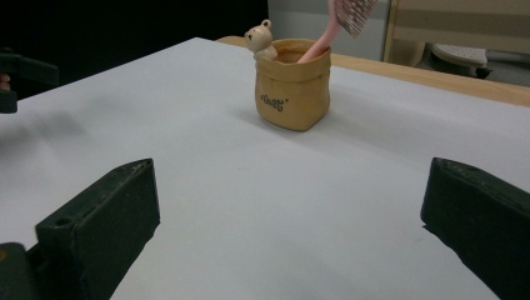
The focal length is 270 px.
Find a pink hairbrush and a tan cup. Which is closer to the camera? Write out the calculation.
Pink hairbrush: at (346, 14), depth ≈ 23.9 cm
Tan cup: at (291, 91), depth ≈ 26.5 cm
Comparison: 23.9 < 26.5
Closer to the camera: pink hairbrush
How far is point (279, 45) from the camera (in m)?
0.30
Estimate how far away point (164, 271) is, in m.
0.18
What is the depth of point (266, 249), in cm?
18.9
